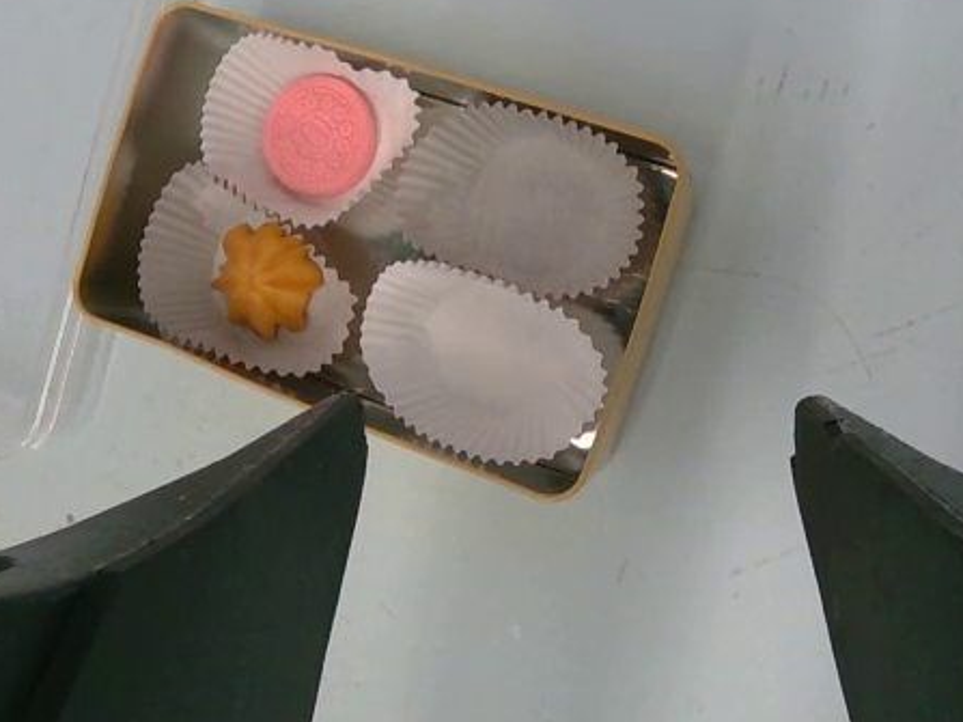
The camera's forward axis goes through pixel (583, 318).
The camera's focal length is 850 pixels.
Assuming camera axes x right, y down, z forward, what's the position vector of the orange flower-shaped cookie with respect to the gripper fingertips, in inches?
-4.5, -1.2, 6.2
